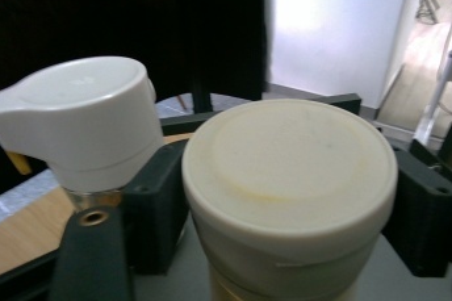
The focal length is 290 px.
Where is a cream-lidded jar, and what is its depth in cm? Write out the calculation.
Position in the image: (289, 183)
Edge pixels: (187, 199), (393, 199)
Size in the image = 393 - 187 = 206 px
Physical size ~ 4.4 cm
Distance = focal length * physical size / size in the image = 290 * 4.4 / 206 = 6.2 cm
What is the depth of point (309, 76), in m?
1.908
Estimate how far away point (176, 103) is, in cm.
197.5
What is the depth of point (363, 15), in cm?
155.5
